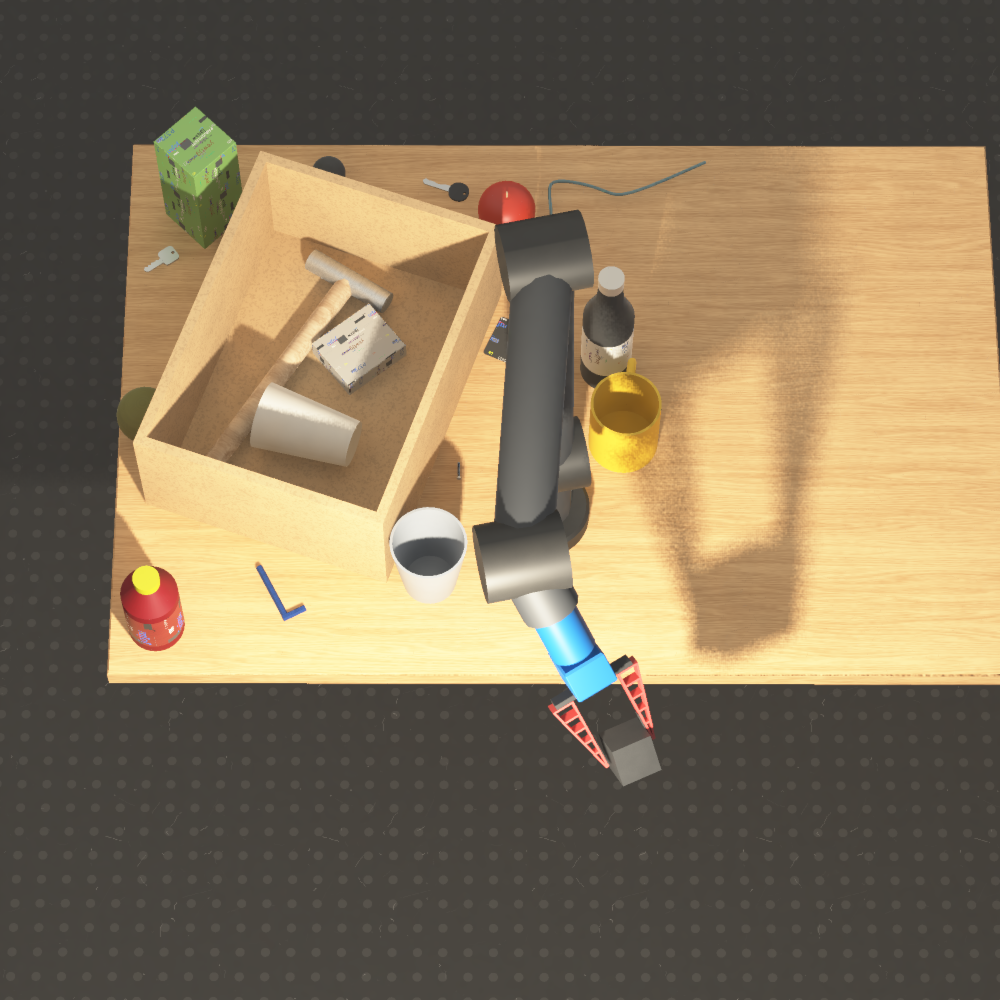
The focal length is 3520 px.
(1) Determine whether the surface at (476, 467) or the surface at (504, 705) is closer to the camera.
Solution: The surface at (476, 467)
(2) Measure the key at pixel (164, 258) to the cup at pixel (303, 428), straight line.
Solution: 1.1 feet
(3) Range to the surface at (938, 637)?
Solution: 13.3 feet
